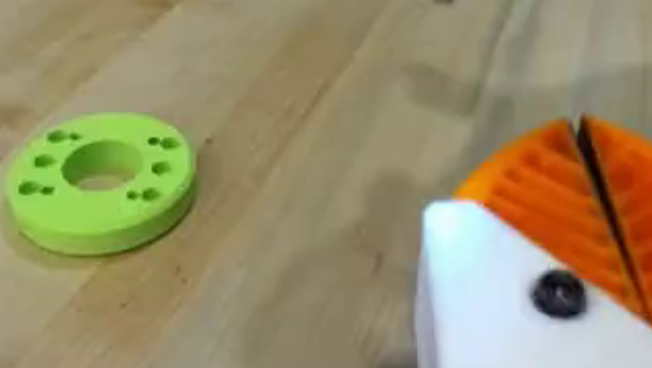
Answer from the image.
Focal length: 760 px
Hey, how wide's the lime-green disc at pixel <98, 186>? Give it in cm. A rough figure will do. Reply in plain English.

The span of the lime-green disc at pixel <98, 186> from edge to edge is 9 cm.

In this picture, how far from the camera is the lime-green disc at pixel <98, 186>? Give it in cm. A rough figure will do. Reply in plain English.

From the lens, the lime-green disc at pixel <98, 186> is about 39 cm away.

